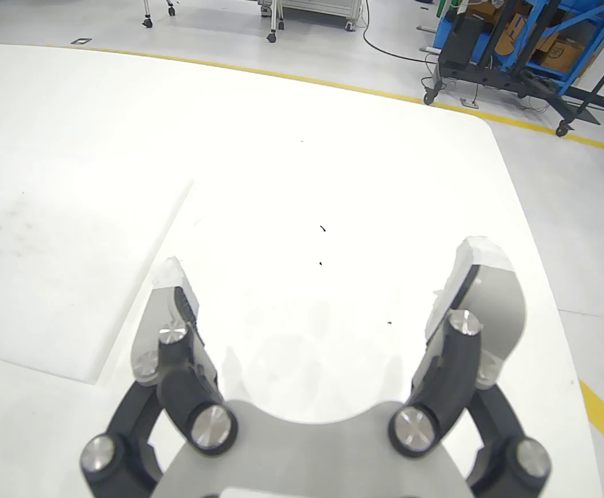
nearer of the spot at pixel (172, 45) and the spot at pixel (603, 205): The spot at pixel (603, 205)
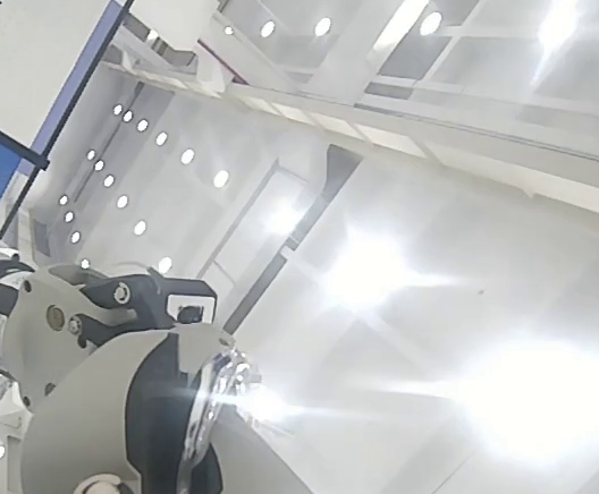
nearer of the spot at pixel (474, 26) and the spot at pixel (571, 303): The spot at pixel (571, 303)
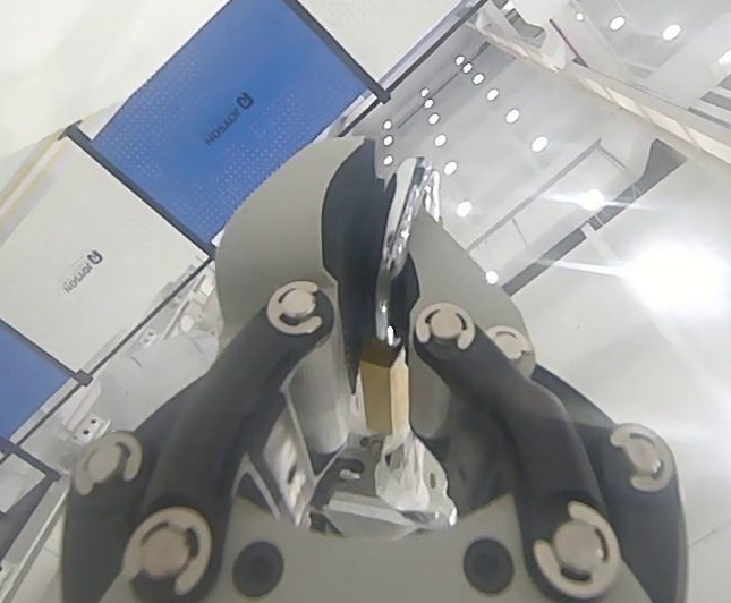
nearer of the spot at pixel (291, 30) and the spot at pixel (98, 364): The spot at pixel (291, 30)
